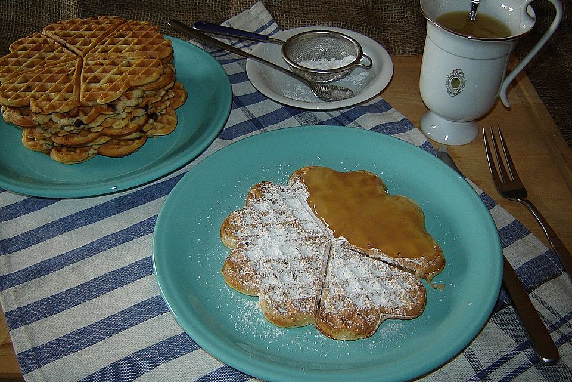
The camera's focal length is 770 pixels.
- the waffle at 311,267, width
[A] 230 millimetres
[B] 103 millimetres
[C] 69 millimetres
[D] 154 millimetres
- [D]
- Which is more close to camera, the waffle at 311,267 or the white saucer?
[A] the white saucer
[B] the waffle
- [B]
- Depth check: which is nearer the camera, the dinner knife at 519,297 or the fine mesh sieve?
[A] the fine mesh sieve
[B] the dinner knife
- [B]
- Tell me how far into the scene the metal spoon at 316,88 sits, measured from the camera.
[A] 1061 millimetres
[B] 1551 millimetres
[C] 726 millimetres
[D] 497 millimetres
- [C]
- Before I go further, how long is the white saucer?
[A] 139 millimetres
[B] 274 millimetres
[C] 541 millimetres
- [A]
- What distance separates the metal spoon at 316,88 from the fine mesh sieve at 323,55?
[A] 63 millimetres
[B] 128 millimetres
[C] 31 millimetres
[D] 15 millimetres
- [A]
- Kindly provide the distance between the waffle at 311,267 and the dinner knife at 519,297.
[A] 154 millimetres
[B] 65 millimetres
[C] 100 millimetres
[D] 238 millimetres
- [A]
